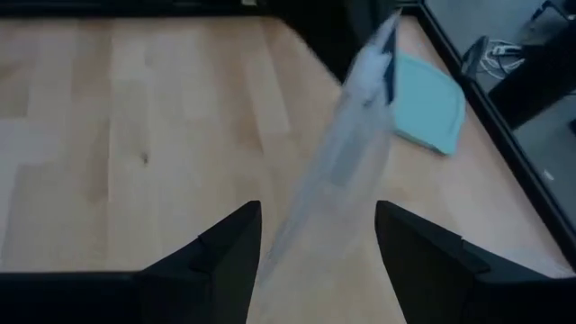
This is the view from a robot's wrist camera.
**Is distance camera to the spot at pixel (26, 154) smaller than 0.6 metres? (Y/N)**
Y

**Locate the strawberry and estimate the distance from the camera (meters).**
This image doesn't seem to have a strawberry in it.

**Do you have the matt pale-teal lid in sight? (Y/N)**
Y

